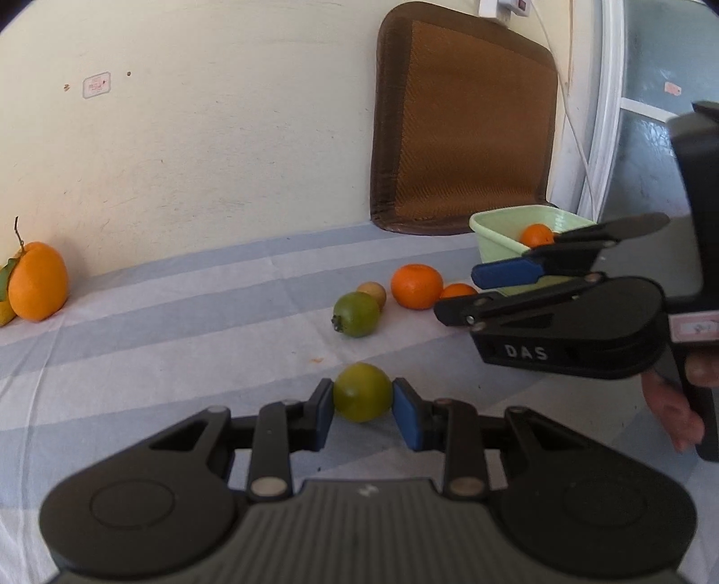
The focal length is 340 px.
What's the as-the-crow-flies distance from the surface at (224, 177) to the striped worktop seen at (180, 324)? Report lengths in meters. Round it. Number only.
0.19
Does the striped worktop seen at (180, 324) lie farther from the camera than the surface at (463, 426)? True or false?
True.
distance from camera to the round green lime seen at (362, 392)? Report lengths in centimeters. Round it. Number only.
14
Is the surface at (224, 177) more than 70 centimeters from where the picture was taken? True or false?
False.
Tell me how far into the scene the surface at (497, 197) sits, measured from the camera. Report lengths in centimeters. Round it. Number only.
51
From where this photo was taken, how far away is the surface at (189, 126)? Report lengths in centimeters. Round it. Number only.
28
